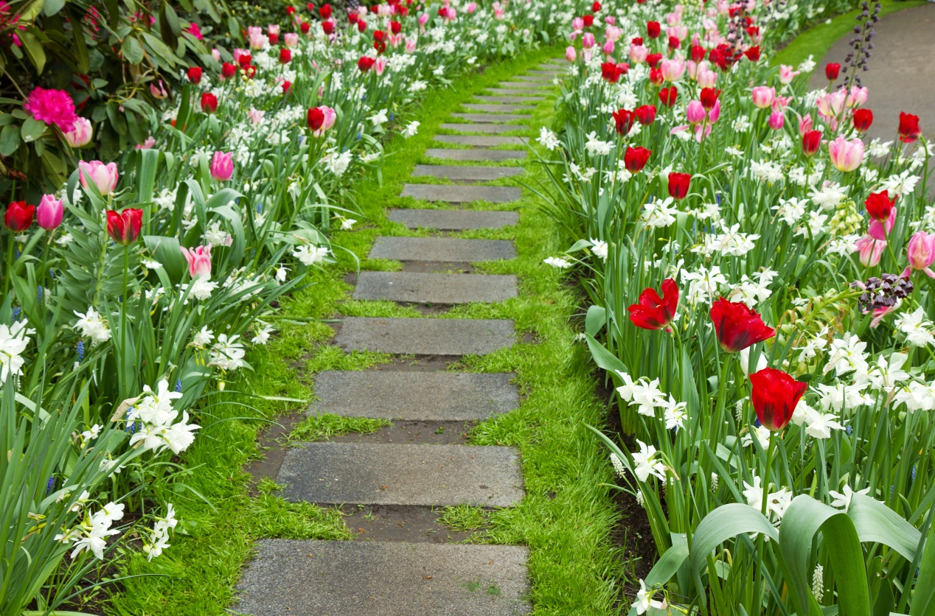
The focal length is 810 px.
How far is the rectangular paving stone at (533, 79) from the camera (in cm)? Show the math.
Endpoints: (514, 77), (553, 78)
Real size: about 39.1 cm
Size in pixels = sqrt((553 - 514)^2 + (78 - 77)^2) = 39 px
Depth = focal length * real size / size in pixels = 810 * 39.1 / 39 = 812.1 cm
